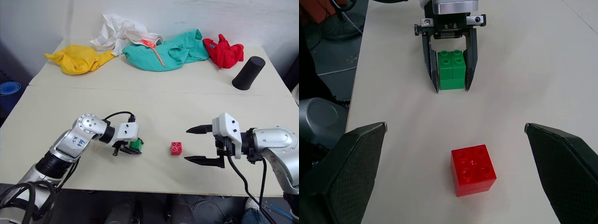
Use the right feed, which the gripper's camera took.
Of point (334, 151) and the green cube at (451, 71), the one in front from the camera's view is point (334, 151).
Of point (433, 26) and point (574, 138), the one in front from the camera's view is point (574, 138).
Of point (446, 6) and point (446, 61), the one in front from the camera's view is point (446, 6).
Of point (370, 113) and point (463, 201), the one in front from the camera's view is point (463, 201).
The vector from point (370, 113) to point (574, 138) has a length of 214 millimeters.
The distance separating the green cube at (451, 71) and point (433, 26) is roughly 56 millimeters.
